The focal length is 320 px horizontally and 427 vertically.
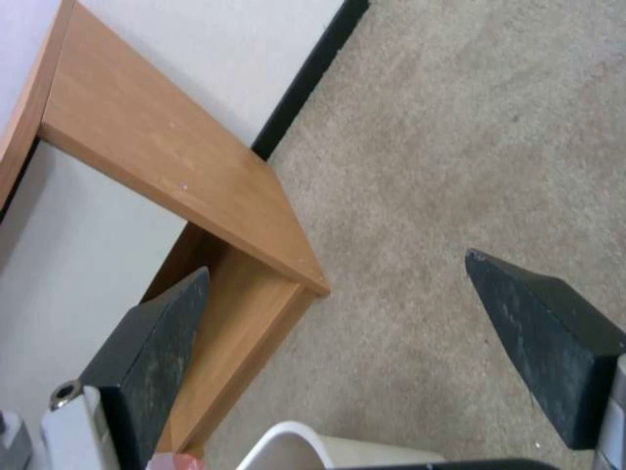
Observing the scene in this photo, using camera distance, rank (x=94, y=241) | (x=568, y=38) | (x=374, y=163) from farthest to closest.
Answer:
(x=374, y=163), (x=568, y=38), (x=94, y=241)

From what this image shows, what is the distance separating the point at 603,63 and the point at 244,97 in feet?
2.062

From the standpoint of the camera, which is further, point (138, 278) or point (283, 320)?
point (283, 320)

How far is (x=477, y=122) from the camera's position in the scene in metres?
0.493

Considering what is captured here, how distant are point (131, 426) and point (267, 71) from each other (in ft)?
2.390

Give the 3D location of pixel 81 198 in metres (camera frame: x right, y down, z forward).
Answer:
(-0.235, -0.030, 0.320)

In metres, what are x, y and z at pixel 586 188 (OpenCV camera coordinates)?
(0.333, -0.045, 0.383)

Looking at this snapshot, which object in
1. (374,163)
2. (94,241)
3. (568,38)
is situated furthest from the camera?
(374,163)

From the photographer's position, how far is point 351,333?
1.725ft

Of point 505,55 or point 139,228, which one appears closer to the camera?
point 139,228

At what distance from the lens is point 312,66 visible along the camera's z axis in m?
0.757

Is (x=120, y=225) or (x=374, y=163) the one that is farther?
(x=374, y=163)

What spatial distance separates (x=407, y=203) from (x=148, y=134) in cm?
39.2

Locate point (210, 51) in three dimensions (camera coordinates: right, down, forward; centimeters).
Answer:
(-21.0, -28.6, 64.9)

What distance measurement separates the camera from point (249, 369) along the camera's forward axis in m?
0.623

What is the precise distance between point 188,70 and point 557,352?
704mm

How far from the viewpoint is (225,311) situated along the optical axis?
0.636 meters

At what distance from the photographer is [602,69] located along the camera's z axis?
16.07 inches

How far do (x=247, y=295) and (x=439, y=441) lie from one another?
371mm

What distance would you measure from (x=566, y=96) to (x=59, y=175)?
605mm

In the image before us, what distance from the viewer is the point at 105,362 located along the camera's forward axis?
0.254 feet

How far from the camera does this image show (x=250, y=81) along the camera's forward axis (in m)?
0.719

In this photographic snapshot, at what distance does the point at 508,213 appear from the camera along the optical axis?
0.428m
